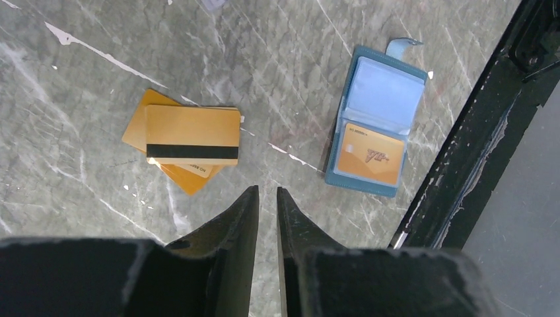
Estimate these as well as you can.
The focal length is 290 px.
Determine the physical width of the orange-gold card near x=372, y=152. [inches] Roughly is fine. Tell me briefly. I'd put it at 2 inches.
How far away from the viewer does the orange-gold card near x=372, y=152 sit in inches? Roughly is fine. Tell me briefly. That's 13 inches.
